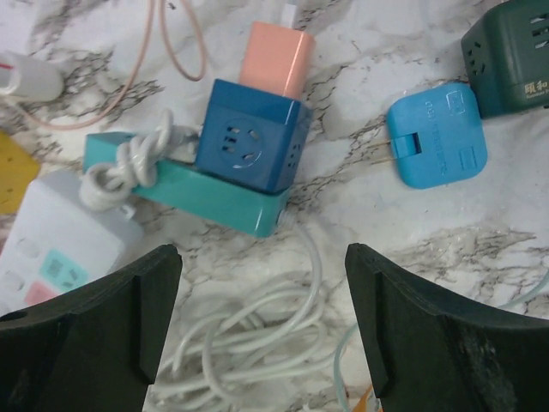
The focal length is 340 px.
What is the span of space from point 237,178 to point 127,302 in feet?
0.432

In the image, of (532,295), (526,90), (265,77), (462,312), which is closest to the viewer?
(462,312)

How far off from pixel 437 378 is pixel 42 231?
0.856ft

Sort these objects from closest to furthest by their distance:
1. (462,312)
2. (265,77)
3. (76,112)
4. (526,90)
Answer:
(462,312)
(526,90)
(265,77)
(76,112)

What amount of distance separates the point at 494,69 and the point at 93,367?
0.229 m

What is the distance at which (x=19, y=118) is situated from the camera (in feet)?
1.059

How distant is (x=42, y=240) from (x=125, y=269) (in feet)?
0.575

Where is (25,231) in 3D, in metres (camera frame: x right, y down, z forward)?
(-0.180, 0.017, 0.239)

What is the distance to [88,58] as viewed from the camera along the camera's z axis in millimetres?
295

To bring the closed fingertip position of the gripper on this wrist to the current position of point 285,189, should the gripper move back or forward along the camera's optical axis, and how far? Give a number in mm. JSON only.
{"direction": "forward", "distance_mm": 91}

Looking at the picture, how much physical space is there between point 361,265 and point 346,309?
16.8 centimetres

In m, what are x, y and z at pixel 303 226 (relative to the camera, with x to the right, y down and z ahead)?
(0.022, 0.015, 0.276)

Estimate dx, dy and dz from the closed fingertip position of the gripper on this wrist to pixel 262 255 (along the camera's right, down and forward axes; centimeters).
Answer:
(-0.6, 2.1, 14.0)

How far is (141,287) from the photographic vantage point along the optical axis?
10.5cm

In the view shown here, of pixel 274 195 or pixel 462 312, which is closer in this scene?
pixel 462 312

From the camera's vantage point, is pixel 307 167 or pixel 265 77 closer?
pixel 265 77

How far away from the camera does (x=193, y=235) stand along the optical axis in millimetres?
301

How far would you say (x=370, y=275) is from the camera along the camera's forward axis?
11.4cm

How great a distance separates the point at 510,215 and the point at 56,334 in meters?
0.274

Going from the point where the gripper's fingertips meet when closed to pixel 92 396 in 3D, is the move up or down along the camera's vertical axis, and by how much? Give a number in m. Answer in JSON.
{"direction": "down", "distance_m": 0.025}

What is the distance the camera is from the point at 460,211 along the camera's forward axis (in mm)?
246

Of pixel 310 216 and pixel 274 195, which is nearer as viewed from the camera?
pixel 274 195

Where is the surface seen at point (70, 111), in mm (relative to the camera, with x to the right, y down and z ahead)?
(-191, -89, 308)

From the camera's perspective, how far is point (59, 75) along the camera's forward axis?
0.962ft

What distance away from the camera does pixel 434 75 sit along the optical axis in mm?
234

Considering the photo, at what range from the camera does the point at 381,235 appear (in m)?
0.262

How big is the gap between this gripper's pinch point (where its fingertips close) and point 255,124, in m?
0.093
